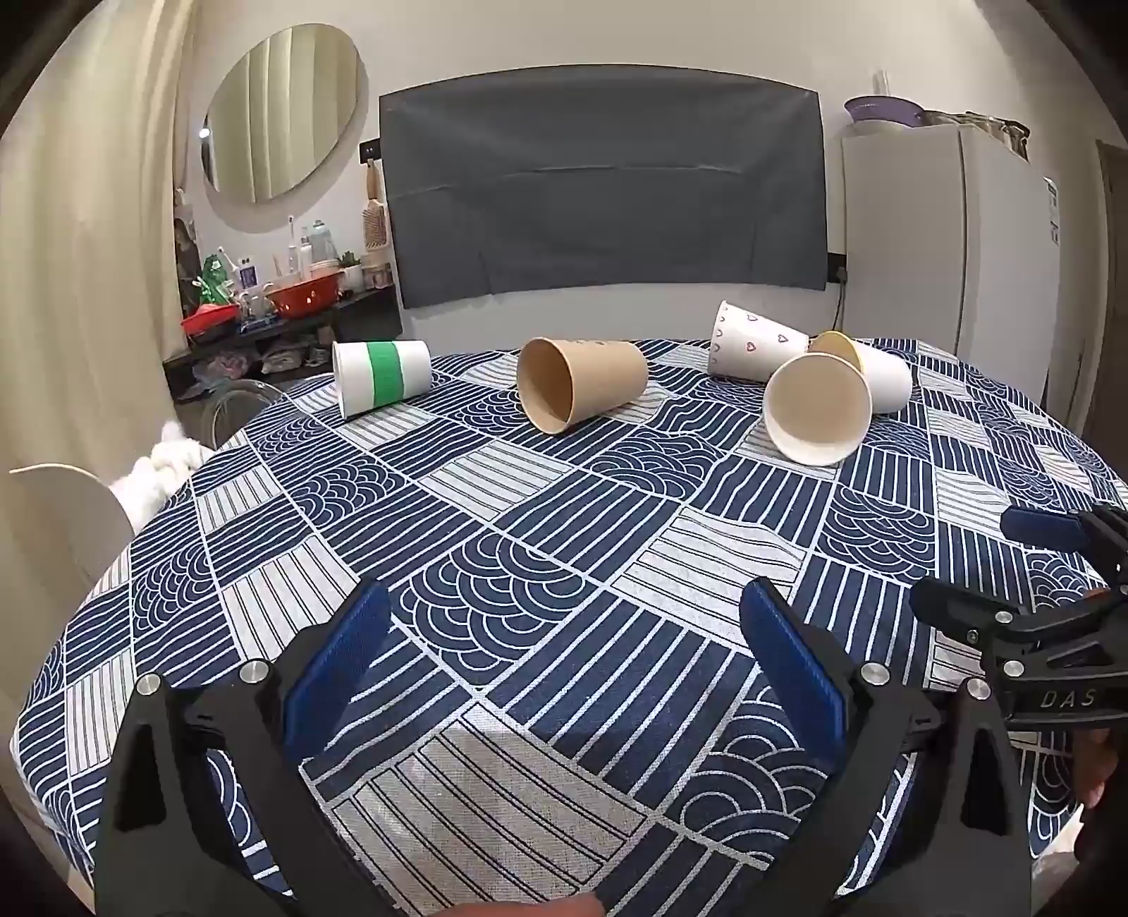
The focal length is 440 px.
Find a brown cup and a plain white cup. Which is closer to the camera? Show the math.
Brown cup: pixel (601, 364), depth ≈ 30.2 cm
Plain white cup: pixel (816, 399), depth ≈ 25.0 cm
Depths: 25.0 < 30.2
Answer: plain white cup
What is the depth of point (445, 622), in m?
0.170
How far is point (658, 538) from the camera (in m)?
0.209
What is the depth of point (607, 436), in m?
0.308
